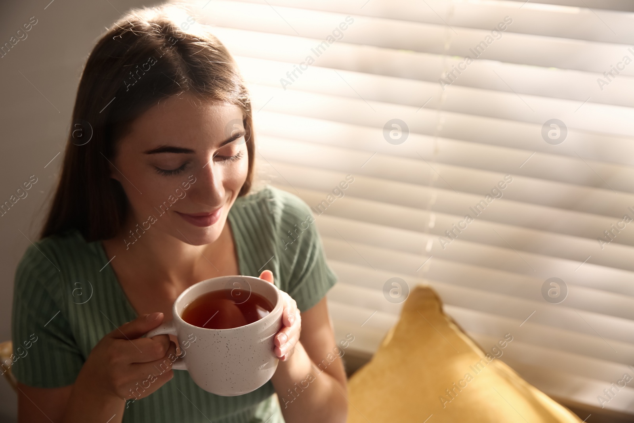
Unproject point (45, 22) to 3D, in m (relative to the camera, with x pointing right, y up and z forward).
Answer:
(-0.43, 0.30, 0.79)

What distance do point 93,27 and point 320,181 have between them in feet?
2.00

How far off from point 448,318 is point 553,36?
64 centimetres

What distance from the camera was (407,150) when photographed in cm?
117

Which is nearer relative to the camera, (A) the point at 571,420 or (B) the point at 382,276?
(A) the point at 571,420

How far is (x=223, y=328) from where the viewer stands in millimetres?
617

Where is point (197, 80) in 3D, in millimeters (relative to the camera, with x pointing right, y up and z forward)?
(-168, 185, 707)

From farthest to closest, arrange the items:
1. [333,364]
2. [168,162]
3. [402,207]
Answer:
1. [402,207]
2. [333,364]
3. [168,162]

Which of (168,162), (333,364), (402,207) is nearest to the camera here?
(168,162)

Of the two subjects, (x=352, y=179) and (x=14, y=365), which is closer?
(x=14, y=365)

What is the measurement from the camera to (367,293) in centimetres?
133

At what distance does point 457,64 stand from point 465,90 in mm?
60

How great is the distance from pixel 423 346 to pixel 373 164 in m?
0.43

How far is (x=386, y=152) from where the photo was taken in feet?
3.89

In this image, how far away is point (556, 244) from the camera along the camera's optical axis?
1.14 m

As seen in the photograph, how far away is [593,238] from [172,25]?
3.17 ft

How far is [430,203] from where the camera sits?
120cm

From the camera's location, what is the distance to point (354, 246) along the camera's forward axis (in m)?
1.29

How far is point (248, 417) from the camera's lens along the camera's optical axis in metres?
0.91

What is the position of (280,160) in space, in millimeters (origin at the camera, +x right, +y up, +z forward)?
(-93, 128, 1266)

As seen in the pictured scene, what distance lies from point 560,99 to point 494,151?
0.17 metres

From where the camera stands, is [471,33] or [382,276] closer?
[471,33]

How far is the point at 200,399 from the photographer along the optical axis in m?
0.85
